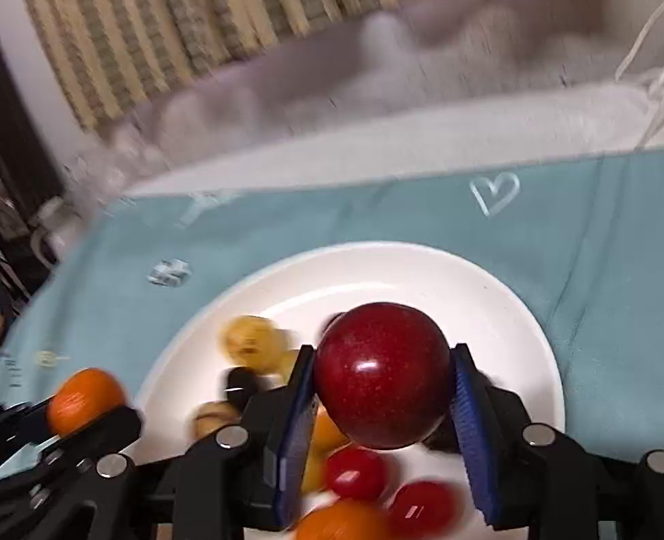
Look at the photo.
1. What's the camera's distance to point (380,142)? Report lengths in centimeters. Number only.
46.8
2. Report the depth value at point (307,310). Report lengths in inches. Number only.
11.7
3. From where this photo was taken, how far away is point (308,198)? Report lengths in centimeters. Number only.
43.6
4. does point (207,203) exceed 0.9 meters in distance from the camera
Nope
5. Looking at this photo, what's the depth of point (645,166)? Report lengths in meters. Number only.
0.252
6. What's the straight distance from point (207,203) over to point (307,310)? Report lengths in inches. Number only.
11.4
